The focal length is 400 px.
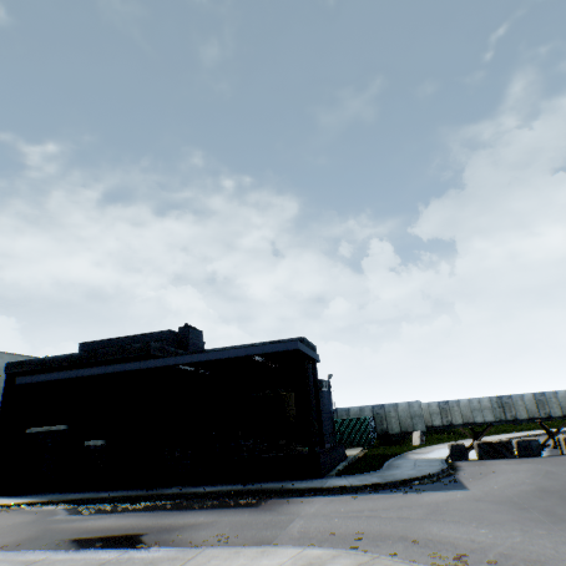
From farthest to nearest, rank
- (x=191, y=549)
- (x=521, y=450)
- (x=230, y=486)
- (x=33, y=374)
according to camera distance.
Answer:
1. (x=33, y=374)
2. (x=521, y=450)
3. (x=230, y=486)
4. (x=191, y=549)

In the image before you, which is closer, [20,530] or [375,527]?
[375,527]

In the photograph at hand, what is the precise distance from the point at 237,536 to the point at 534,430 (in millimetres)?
35657

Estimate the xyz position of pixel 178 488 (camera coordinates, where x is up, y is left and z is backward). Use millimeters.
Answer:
(-9510, 4831, -19338)

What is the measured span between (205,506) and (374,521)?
7069 millimetres

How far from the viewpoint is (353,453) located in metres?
29.8

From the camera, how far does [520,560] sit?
7.36 meters

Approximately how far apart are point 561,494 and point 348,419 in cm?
2461

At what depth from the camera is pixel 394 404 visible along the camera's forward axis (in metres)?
41.1

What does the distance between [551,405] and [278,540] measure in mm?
50226

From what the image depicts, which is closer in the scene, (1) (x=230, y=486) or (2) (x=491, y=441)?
(1) (x=230, y=486)

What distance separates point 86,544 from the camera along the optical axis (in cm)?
1134

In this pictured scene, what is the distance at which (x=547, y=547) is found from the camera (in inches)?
309

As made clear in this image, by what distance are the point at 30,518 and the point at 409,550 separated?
15020mm

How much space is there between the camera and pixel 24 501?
63.6ft

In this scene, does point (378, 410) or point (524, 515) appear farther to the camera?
point (378, 410)

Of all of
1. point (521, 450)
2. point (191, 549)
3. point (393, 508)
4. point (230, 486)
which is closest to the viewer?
point (191, 549)

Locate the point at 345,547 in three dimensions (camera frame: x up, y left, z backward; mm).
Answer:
(-5683, -1374, -8961)

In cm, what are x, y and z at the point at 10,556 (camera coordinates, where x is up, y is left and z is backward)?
(-643, 642, -994)

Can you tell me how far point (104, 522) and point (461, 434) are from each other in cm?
3374

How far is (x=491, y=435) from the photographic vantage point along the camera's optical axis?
3599 centimetres

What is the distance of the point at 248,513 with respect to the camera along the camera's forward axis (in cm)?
1345

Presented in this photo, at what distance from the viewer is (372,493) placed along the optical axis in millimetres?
14947
